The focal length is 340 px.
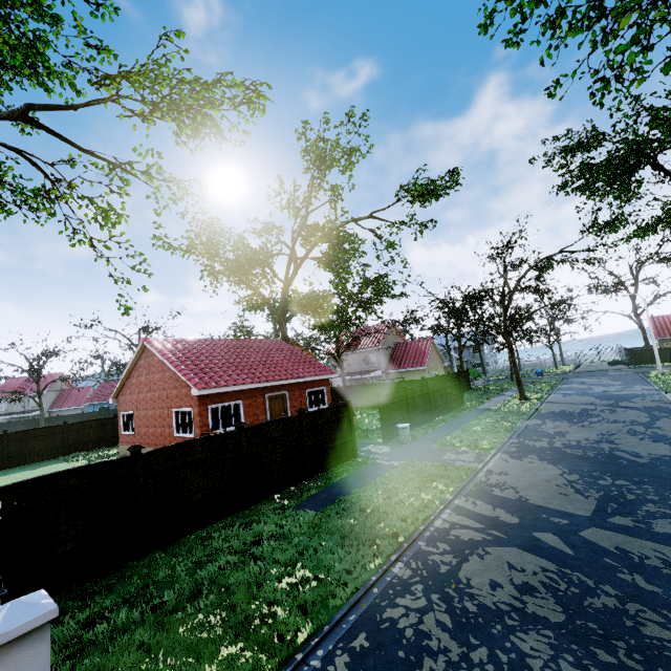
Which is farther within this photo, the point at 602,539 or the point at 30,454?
the point at 30,454

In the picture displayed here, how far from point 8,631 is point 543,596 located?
6774 mm

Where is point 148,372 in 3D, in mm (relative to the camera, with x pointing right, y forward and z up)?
(-10869, 19484, -2162)

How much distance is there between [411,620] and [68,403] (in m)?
70.0

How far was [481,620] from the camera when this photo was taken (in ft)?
16.7

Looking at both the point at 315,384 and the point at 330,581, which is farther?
the point at 315,384

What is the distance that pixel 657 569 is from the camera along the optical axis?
5711 mm

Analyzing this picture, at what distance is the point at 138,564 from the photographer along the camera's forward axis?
288 inches

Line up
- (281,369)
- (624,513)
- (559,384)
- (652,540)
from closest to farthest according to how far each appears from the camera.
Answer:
(652,540)
(624,513)
(281,369)
(559,384)

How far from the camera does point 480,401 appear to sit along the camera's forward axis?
2861 centimetres

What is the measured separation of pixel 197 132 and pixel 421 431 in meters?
19.8

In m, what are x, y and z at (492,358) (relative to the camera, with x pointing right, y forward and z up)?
(33.96, 72.69, -4.88)

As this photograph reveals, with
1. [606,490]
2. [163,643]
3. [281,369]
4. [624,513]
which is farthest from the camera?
[281,369]

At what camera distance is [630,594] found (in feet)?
17.1

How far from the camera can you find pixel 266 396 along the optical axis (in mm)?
19375

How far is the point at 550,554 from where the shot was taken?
6504mm

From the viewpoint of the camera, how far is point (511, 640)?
15.3 feet

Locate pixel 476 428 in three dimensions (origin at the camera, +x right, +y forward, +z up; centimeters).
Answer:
(767, 1825, -505)

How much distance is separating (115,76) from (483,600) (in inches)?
824

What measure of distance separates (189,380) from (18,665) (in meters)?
14.7

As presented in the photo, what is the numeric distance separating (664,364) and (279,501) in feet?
182

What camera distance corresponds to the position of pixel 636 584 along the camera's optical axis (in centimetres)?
543

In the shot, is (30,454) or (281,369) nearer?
(281,369)
